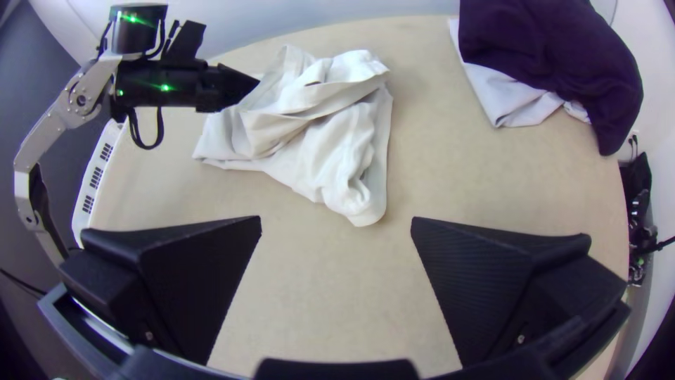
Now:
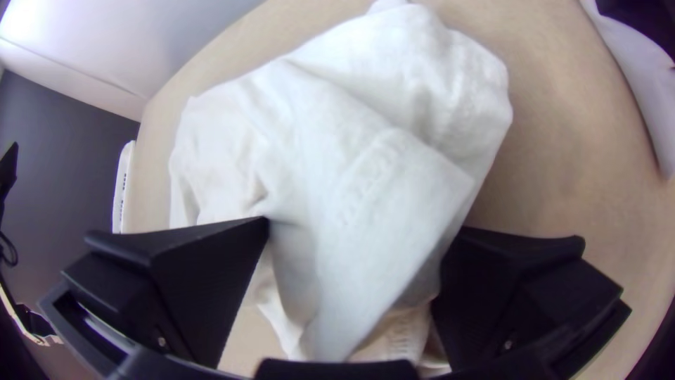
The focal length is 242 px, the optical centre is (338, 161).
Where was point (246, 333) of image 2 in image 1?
hidden
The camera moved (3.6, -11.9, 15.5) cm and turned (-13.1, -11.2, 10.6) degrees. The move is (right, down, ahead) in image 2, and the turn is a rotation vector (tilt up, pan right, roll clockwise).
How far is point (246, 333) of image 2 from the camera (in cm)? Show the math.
In image 1: hidden, so can't triangulate
Depth ≈ 14.3 cm
